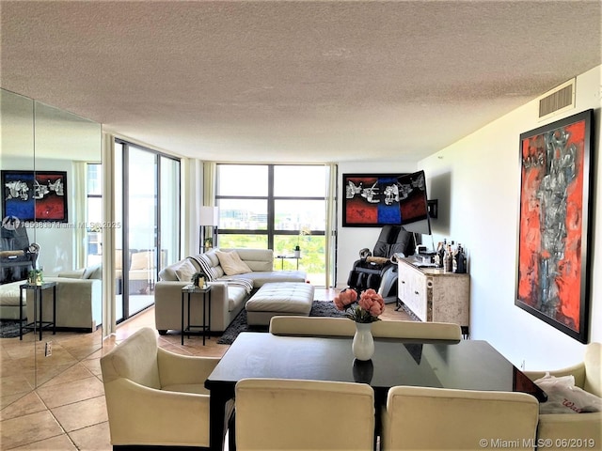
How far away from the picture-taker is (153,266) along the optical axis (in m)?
6.61

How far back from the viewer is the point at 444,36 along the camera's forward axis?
6.73 ft

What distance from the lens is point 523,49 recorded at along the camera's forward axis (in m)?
2.22

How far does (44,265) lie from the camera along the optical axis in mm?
3670

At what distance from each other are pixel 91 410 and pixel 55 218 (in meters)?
1.74

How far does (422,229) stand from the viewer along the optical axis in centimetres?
577

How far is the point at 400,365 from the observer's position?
220 cm

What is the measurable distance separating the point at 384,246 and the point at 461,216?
2.59 m

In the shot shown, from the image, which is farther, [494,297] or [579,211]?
[494,297]

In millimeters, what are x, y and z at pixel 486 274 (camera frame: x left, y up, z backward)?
(-1895, -504, -4242)

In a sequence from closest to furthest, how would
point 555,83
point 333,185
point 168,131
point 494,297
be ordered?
point 555,83
point 494,297
point 168,131
point 333,185

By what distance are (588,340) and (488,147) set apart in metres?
2.32

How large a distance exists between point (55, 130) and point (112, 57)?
176 cm

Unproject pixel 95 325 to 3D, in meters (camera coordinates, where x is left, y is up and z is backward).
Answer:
(2.24, -1.09, -4.54)

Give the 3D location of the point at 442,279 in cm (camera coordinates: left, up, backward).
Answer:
(-164, -63, -482)

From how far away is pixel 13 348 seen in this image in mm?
3385

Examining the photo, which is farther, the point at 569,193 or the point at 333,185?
the point at 333,185

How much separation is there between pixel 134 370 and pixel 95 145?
9.98 ft

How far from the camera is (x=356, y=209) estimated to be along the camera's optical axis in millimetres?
8109

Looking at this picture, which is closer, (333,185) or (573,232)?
(573,232)

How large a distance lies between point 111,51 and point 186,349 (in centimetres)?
321

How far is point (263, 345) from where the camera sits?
2453 mm

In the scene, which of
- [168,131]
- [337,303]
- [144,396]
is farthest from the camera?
[168,131]
